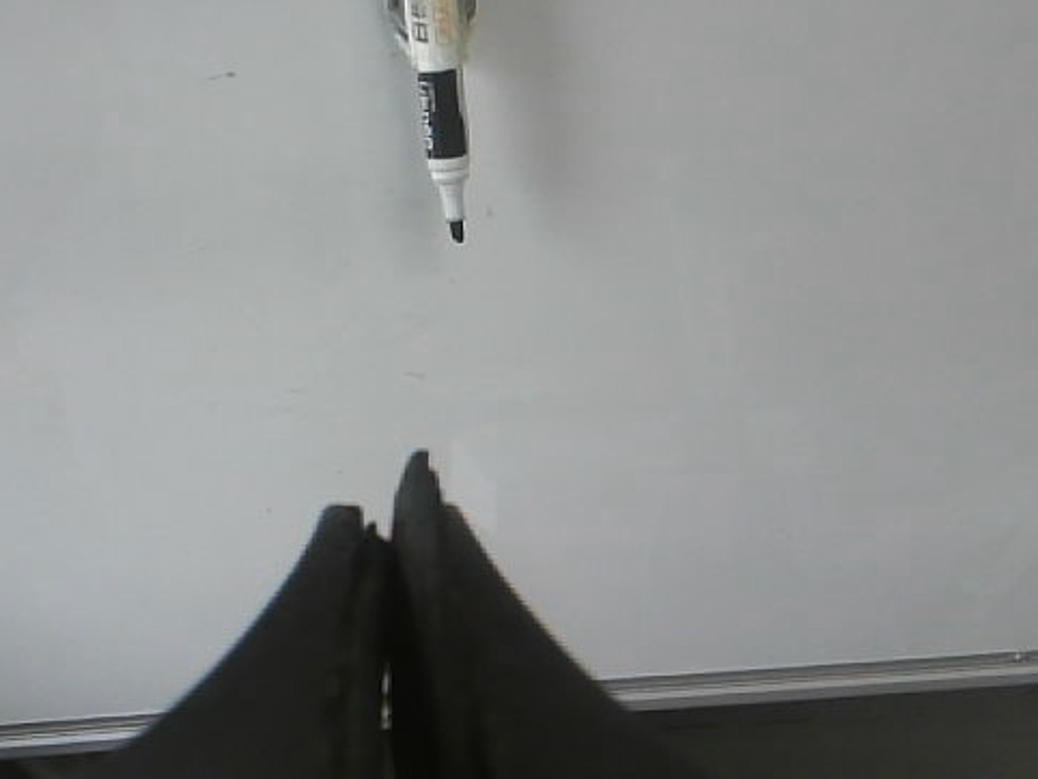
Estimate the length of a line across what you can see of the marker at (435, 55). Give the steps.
True size ≈ 1.7 cm
Edges: (411, 58), (464, 53)
Apparent size = √((464 − 411)² + (58 − 53)²) = 53 px
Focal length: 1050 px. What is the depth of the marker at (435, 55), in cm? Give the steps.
Depth = focal length × true size ÷ apparent size = 1050 × 1.7 ÷ 53 = 33.7 cm
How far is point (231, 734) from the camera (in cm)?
7.2
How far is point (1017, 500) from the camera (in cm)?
43.9
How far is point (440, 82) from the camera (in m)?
0.337
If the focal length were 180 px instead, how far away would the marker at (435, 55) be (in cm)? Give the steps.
Depth = focal length × true size ÷ apparent size = 180 × 1.7 ÷ 53 = 5.8 cm
